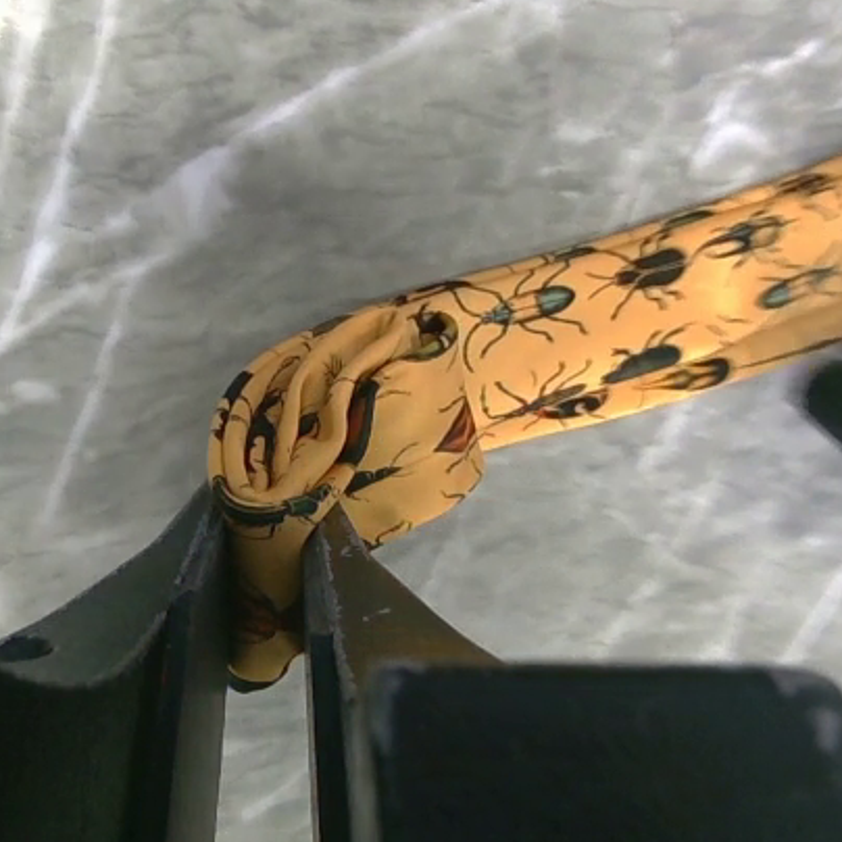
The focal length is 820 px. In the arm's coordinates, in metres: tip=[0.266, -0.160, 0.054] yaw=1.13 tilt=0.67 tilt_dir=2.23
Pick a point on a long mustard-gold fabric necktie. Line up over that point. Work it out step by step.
Long mustard-gold fabric necktie: at (372, 417)
Spot straight below the gripper: (216, 426)
Offset right in the image ≈ 0.016 m
Offset up in the image ≈ 0.016 m
Image right, in the arm's axes = (cos(yaw), sin(yaw)) = (cos(1.13), sin(1.13)) = (0.427, 0.904)
Image up, in the arm's axes = (-sin(yaw), cos(yaw)) = (-0.904, 0.427)
Move = offset right × image right + offset up × image up = 0.016 × (0.427, 0.904) + 0.016 × (-0.904, 0.427) = (-0.008, 0.021) m
Target = tip + move = (0.266, -0.160) + (-0.008, 0.021) = (0.258, -0.139) m
Distance to move = √((-0.008)² + 0.021²) = 0.022 m
Lined up before moving (within 0.02 m)? 0.022 ≥ 0.02, so no
